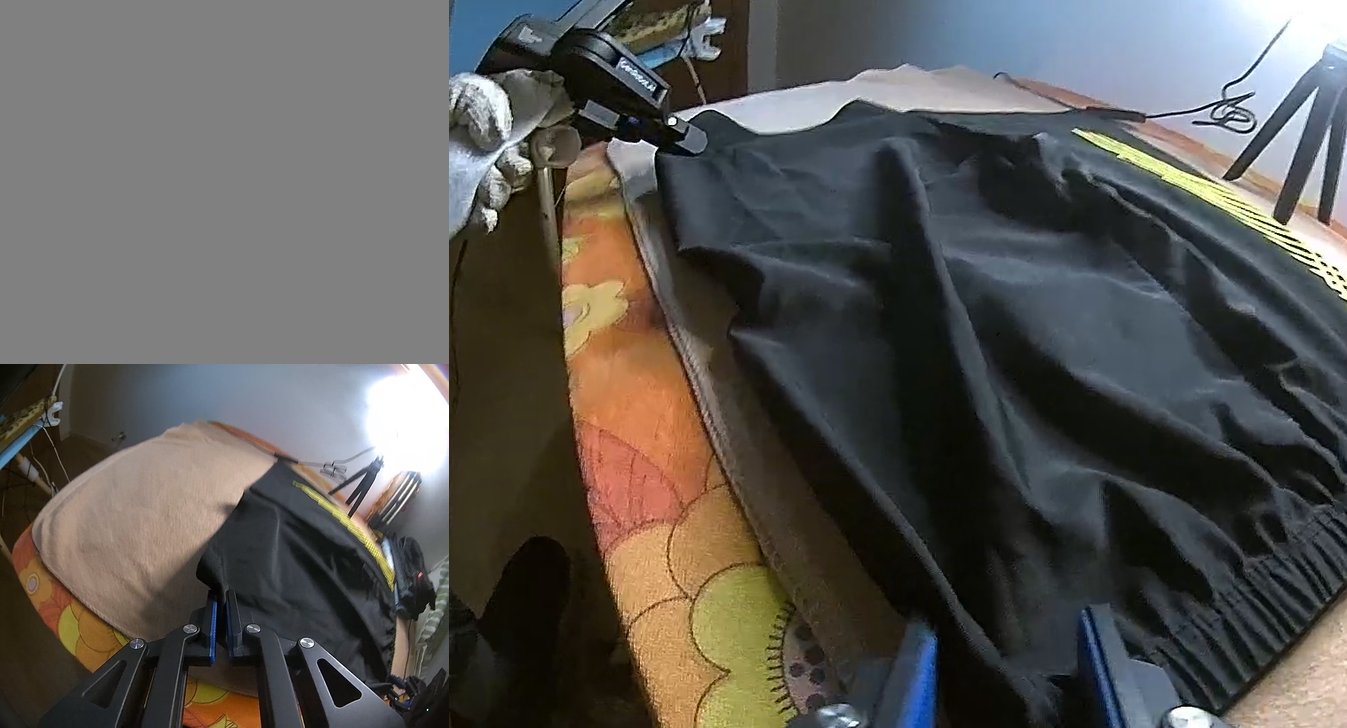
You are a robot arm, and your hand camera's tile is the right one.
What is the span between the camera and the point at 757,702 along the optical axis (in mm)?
111

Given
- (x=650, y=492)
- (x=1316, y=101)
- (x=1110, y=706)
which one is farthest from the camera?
(x=1316, y=101)

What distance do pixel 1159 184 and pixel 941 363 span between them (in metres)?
0.293

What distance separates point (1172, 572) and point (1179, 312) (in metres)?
0.136

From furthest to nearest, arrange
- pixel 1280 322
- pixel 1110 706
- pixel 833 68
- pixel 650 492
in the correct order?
pixel 833 68, pixel 1280 322, pixel 650 492, pixel 1110 706

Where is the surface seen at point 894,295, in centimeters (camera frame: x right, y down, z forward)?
(-0.2, -2.7, 21.5)

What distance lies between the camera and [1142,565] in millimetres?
130

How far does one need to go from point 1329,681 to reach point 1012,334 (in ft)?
0.529

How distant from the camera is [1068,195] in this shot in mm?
281

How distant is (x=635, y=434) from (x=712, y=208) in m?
0.162

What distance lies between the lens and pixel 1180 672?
105 millimetres

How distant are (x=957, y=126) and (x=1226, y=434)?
11.80 inches

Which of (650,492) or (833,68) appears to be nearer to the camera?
(650,492)

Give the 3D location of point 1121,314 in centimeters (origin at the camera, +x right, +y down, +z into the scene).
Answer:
(9.2, -2.3, 21.7)

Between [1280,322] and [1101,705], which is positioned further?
[1280,322]

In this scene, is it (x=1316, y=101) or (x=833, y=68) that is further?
(x=833, y=68)

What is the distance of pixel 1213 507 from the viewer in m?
0.144

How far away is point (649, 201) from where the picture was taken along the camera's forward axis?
1.071 feet

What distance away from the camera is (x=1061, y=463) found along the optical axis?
15.7 centimetres

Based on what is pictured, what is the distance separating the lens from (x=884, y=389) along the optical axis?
0.592ft

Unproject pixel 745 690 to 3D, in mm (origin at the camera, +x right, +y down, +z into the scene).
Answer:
(-41, 76, 113)

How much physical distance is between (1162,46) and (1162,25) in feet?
0.101

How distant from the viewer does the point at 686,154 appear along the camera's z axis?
1.153ft
